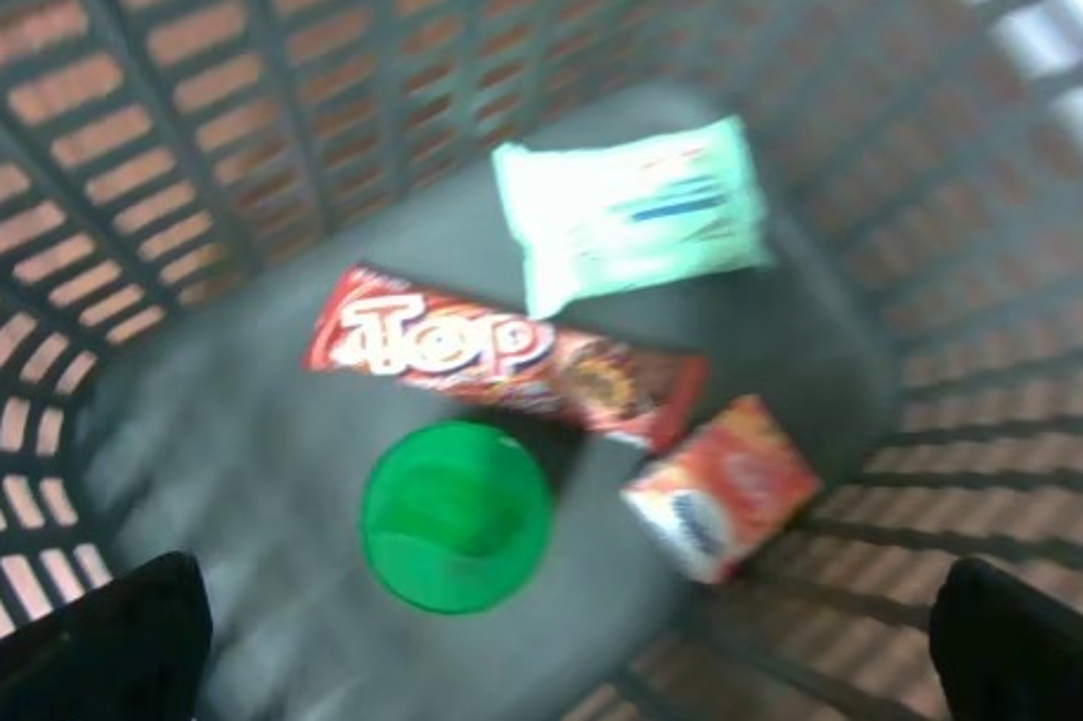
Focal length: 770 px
To help a person at the camera spot the green round lid at (457, 495), should I tell them it's right or left of the small orange packet at (720, 492)?
a) left
b) right
Answer: a)
When the small orange packet at (720, 492) is spotted after the green round lid at (457, 495) during a straight side-to-side glance across the photo, toward which side, left or right, is the glance moving?
a) right
b) left
Answer: a)
A horizontal line sweeps down the photo from the top edge. Which of the teal packet at (637, 213) or the green round lid at (457, 495) does it touch first?
a) the green round lid
b) the teal packet
Answer: b)
